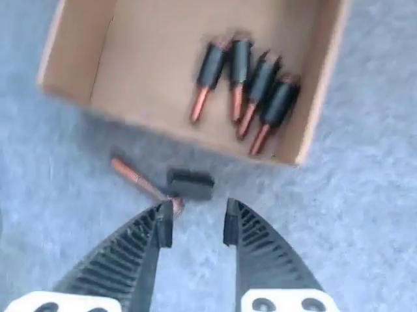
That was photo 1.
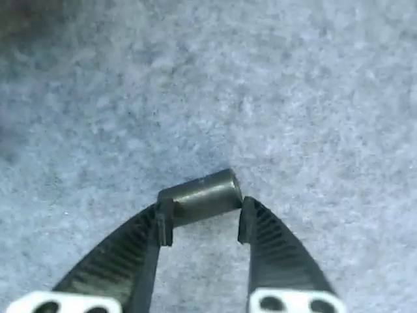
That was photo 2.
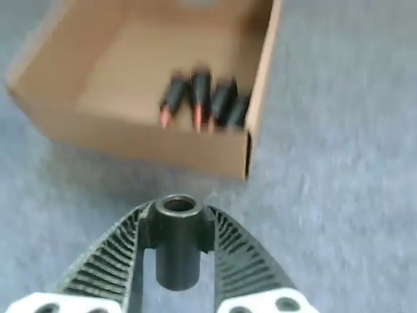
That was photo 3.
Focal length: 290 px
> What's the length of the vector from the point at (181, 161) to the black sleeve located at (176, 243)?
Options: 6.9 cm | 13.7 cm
13.7 cm
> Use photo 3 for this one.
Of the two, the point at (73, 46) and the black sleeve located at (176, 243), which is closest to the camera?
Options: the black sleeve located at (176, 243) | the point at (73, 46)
the black sleeve located at (176, 243)
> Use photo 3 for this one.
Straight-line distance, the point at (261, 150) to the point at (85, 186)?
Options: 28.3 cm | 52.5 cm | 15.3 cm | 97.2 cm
15.3 cm
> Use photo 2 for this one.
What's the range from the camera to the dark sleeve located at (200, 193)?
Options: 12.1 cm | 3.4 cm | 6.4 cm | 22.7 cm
12.1 cm
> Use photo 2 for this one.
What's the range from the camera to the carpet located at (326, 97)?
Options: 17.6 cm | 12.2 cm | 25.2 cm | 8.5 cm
12.2 cm
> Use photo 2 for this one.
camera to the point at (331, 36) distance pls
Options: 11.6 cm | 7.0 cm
11.6 cm
